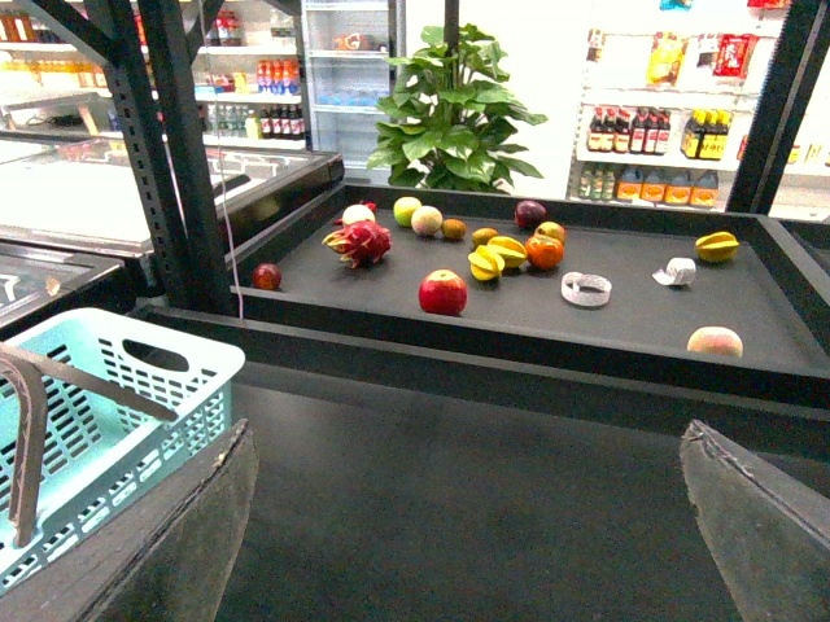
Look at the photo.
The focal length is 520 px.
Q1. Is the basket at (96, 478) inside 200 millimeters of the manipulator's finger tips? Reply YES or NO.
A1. NO.

